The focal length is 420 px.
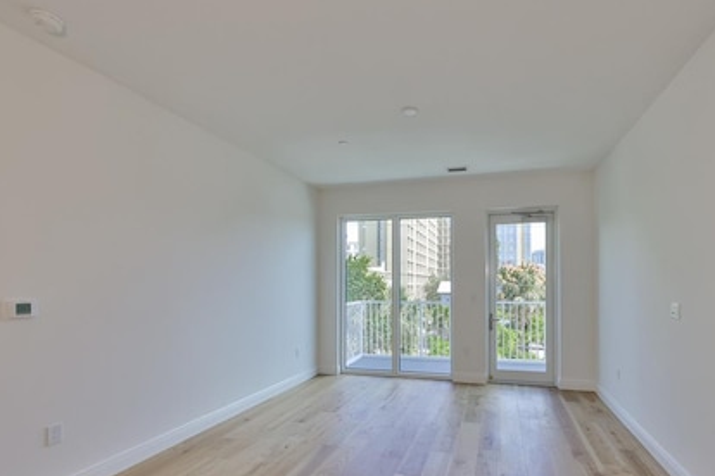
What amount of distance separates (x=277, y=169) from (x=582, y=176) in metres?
3.54

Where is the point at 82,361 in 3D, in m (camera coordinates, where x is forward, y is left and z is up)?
(2.63, 1.64, -0.76)

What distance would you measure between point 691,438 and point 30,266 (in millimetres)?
3820

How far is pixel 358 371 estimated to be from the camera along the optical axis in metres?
5.54

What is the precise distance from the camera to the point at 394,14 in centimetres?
213

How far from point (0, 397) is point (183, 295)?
4.37 ft

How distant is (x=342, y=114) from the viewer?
3.36 m

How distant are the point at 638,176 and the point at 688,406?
5.98 ft

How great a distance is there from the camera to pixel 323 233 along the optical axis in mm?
5798

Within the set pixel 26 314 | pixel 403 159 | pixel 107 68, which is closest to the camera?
pixel 26 314

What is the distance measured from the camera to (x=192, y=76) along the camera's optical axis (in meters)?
2.86

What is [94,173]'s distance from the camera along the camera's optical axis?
281cm

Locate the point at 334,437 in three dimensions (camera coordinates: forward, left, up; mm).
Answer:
(3261, 172, -1615)

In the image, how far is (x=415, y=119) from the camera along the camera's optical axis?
3.40 meters

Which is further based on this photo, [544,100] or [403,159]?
[403,159]

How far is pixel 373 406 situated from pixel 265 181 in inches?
102

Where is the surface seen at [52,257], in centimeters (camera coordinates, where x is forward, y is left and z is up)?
(253, 169, -13)

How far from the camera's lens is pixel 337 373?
18.1 ft

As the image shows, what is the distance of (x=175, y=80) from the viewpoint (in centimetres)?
292

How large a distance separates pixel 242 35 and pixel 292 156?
81.7 inches

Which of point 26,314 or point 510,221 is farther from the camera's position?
point 510,221

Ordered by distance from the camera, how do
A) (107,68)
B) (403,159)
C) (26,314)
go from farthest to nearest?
(403,159)
(107,68)
(26,314)
